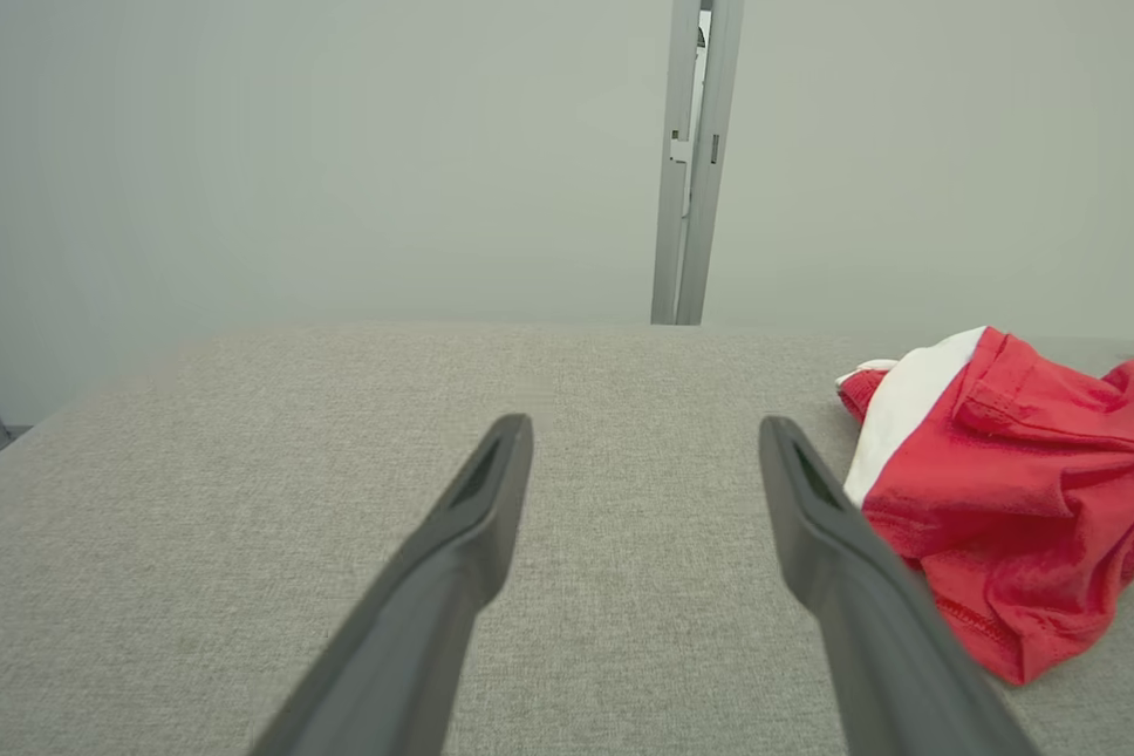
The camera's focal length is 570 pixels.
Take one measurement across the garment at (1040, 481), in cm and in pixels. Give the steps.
Actual span ≈ 14.7 cm
Edge pixels: (934, 345), (1124, 588)
Apparent span = sqrt((1124 - 934)^2 + (588 - 345)^2) = 308 px
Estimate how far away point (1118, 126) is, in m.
0.753
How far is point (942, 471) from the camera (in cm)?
24.8
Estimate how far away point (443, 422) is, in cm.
34.9
